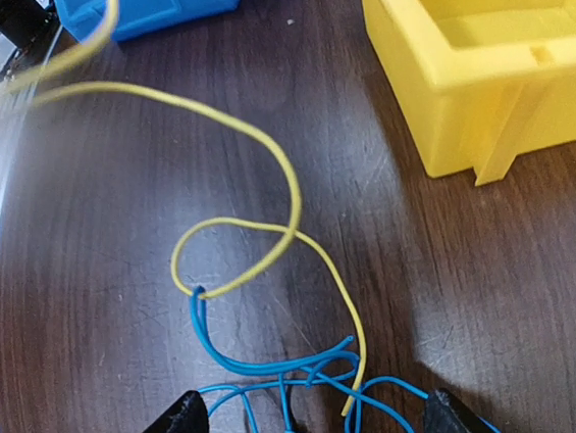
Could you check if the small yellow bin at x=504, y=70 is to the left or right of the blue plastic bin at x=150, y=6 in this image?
Right.
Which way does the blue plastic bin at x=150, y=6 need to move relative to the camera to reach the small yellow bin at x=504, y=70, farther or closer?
Closer.
